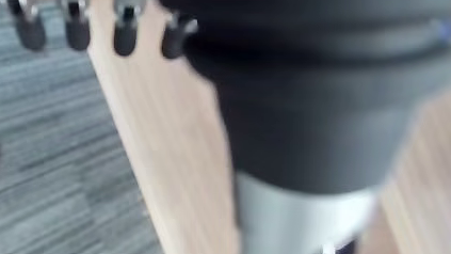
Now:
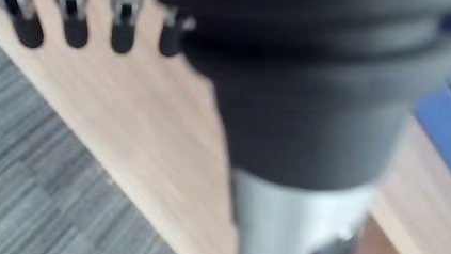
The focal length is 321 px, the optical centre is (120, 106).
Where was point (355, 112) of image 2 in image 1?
on the gripper
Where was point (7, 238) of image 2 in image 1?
[42, 231]
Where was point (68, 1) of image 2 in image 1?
on the gripper
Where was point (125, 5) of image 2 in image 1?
on the gripper
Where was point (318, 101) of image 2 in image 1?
on the gripper
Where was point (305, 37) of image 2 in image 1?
on the gripper
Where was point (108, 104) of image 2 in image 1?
[167, 139]
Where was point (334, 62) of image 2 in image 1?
on the gripper
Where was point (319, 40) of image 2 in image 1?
on the gripper
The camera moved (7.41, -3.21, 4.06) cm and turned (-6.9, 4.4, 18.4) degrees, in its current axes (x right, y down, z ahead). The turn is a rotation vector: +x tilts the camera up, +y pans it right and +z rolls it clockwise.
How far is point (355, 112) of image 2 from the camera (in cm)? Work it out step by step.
In image 1: it moves with the camera, so can't triangulate
Estimated depth ≈ 4.4 cm
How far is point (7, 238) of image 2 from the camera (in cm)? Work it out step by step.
In image 1: (42, 231)
Lens distortion: small
Without the rotation = (42, 231) rotated by (6.9, -4.4, -18.4) degrees = (56, 212)
Shift in x = 56 - 7 = 49 px
Pixels from centre = 56 - 120 = -64 px
Depth = (focal length × move right - pixels from centre × move ahead) / shift = (321 × 7.41 - (-64) × 4.06) / 49 = (2378.61 - (-259.84)) / 49 = 2638.45 / 49 = 53.8 cm
